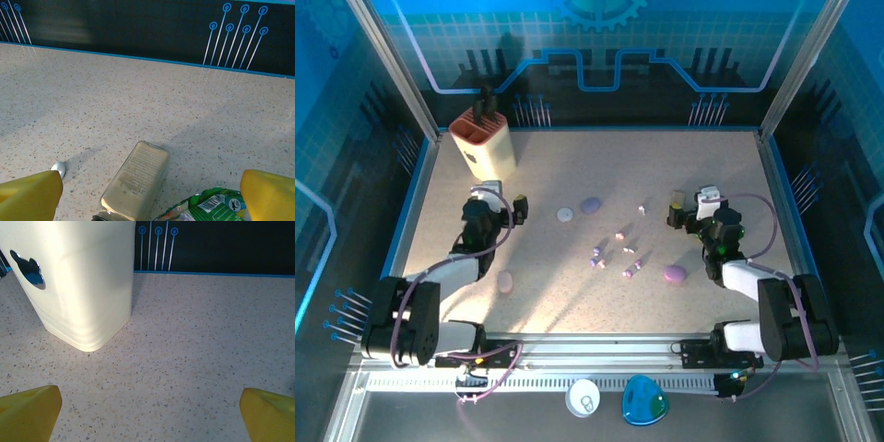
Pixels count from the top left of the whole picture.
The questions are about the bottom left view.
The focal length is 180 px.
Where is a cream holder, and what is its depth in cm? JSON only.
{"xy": [79, 281], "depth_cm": 18.4}
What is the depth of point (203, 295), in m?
0.386
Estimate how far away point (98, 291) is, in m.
0.209
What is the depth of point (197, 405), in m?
0.222
